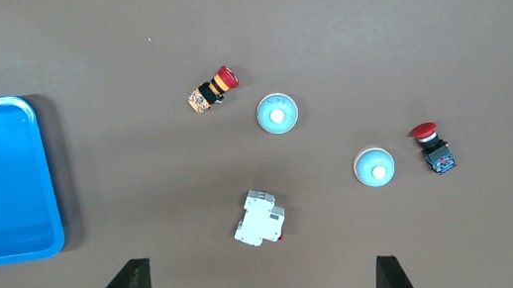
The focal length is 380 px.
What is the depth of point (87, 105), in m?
0.605
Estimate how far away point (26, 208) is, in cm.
62.6
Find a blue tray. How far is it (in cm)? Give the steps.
Location: (14, 215)
Edges: (16, 98), (16, 261)
Size in the image = 261 - 98 = 163 px
Physical size ~ 26.2 cm
Distance = focal length * physical size / size in the image = 380 * 26.2 / 163 = 61.1 cm
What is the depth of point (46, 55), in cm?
59.4
